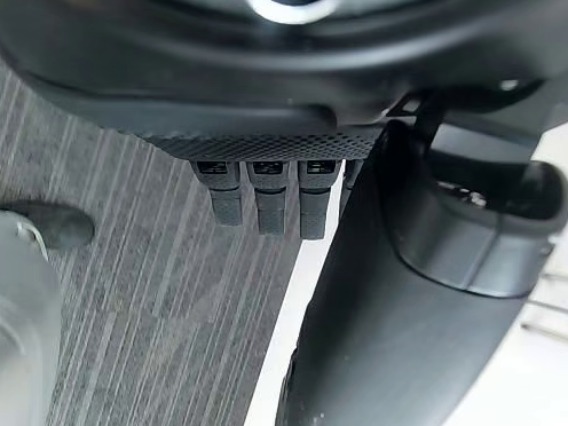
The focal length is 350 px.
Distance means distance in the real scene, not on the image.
How far is it from the point at 73,158 over to the point at 377,309? Round it. About 57 centimetres, straight-line.
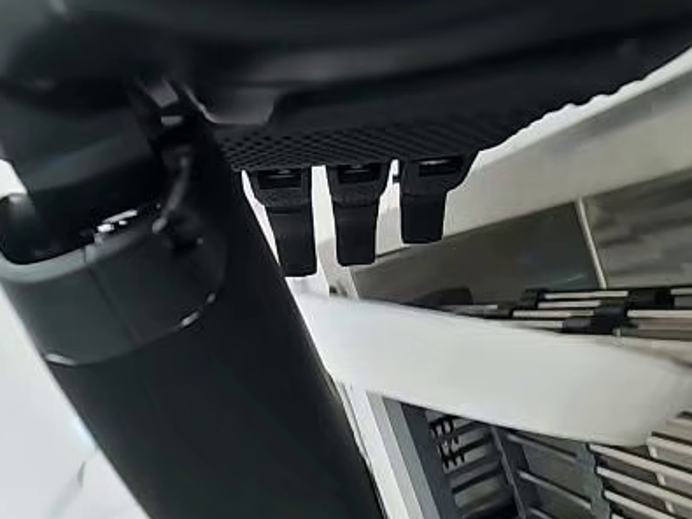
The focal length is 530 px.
How far is it from the point at 593,407 over to the point at 360,21? Round it. About 16 centimetres, straight-line.
